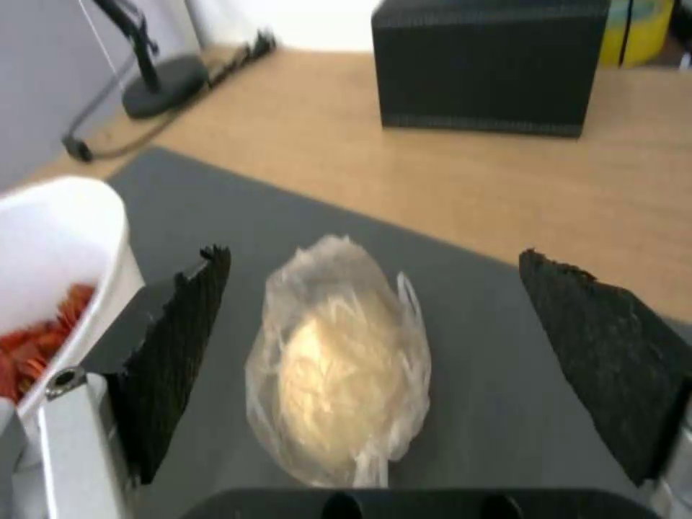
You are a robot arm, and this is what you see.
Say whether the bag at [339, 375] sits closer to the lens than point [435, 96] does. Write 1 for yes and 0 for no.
1
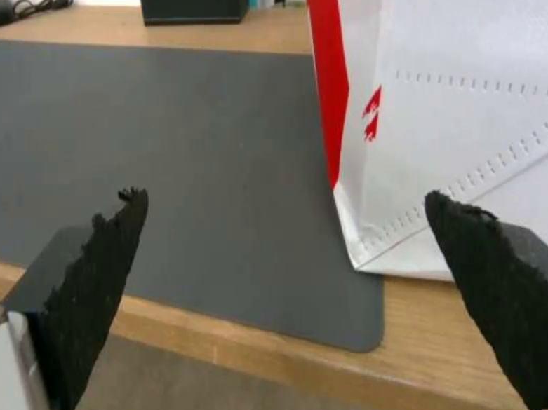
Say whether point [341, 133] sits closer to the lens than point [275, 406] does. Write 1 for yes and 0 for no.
1
